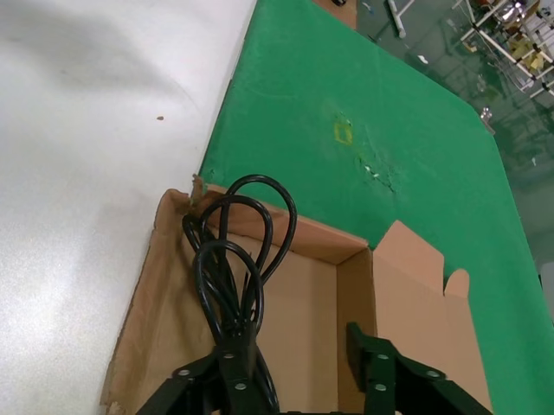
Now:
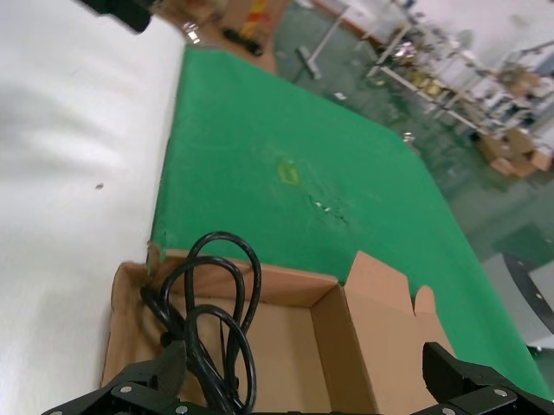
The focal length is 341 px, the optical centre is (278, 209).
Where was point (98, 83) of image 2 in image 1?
[172, 17]
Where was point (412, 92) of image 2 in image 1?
[510, 64]
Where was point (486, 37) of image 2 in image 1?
out of view
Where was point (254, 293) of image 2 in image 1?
[286, 240]
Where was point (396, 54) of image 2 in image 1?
[501, 17]
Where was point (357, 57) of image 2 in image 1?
[453, 16]
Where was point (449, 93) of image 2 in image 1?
[552, 70]
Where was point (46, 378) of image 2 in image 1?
[97, 273]
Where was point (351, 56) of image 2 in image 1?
[446, 14]
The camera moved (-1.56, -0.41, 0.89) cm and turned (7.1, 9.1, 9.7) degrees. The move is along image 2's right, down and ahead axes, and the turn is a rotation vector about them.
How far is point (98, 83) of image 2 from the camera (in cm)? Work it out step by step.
Match in image 1: (172, 17)
Lens distortion: small
Corrected for the turn = (172, 17) rotated by (-7.1, -9.1, -9.7) degrees = (89, 83)
Disparity in x = 89 − 98 = -9 px, too small to triangulate
Estimated depth ≈ 43.1 cm
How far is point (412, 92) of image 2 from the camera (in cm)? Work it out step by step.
Match in image 1: (510, 64)
Lens distortion: small
Corrected for the turn = (510, 64) rotated by (-7.1, -9.1, -9.7) degrees = (410, 93)
Disparity in x = 410 − 412 = -2 px, too small to triangulate
Estimated depth ≈ 427.8 cm
